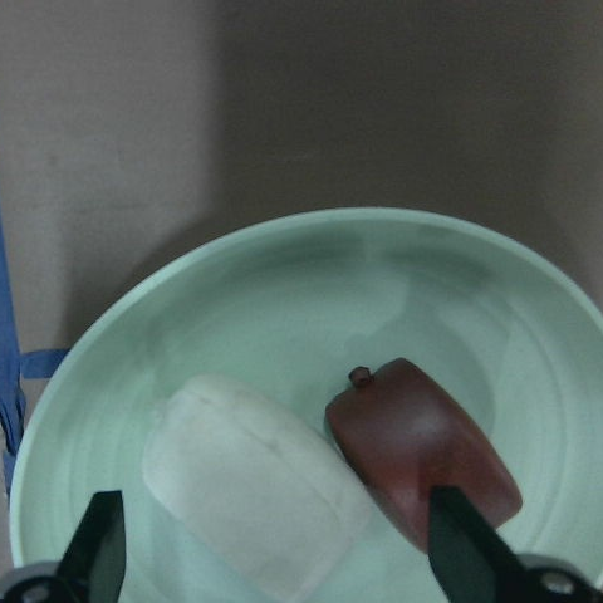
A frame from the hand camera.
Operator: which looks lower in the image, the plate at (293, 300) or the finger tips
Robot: The finger tips are lower in the image.
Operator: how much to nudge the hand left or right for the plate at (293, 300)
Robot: Around 0.7 cm to the right.
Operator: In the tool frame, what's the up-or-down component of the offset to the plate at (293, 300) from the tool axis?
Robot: Approximately 5.6 cm up.
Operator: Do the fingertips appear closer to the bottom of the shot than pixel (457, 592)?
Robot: No.
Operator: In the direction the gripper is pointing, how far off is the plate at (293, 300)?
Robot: Looks like 2.6 cm.
